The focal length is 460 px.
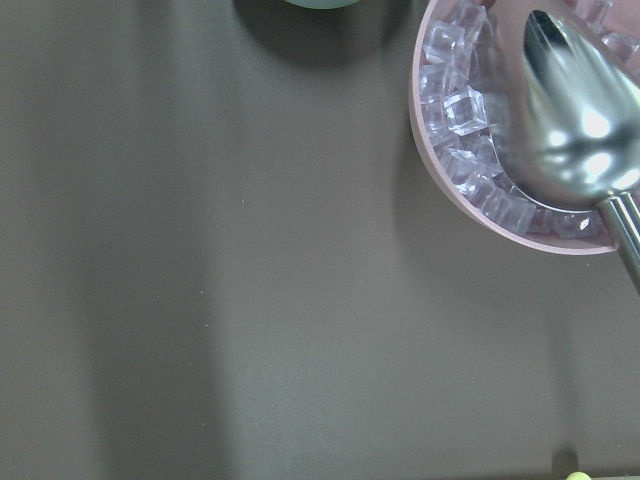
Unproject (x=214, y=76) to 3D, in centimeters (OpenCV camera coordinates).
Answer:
(-8.1, -12.3, 35.1)

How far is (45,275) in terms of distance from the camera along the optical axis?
0.34 m

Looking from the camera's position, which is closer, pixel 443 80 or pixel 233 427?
pixel 443 80

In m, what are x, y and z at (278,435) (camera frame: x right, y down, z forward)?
(-0.033, 0.153, 0.358)

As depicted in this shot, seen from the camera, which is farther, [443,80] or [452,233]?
[452,233]

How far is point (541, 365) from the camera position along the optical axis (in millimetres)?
373

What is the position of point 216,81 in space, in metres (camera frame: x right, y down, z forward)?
(-0.079, -0.119, 0.351)

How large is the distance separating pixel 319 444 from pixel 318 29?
32.2 centimetres

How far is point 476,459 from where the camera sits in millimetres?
370

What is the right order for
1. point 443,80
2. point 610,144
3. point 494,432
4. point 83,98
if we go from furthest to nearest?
point 494,432, point 83,98, point 443,80, point 610,144

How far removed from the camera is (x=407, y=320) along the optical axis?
0.36m

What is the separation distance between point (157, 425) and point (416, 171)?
0.28m

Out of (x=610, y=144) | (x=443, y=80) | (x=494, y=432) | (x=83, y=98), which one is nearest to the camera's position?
(x=610, y=144)

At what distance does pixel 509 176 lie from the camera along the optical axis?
29.7cm

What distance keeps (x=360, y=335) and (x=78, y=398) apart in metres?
0.22

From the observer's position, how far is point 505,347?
0.37m

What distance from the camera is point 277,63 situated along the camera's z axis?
35.4cm

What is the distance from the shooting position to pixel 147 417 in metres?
0.35

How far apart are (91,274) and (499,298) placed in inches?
12.44

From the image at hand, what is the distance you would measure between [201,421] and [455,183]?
256 mm

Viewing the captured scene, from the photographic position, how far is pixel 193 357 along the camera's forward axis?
13.89 inches

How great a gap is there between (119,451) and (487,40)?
399 mm
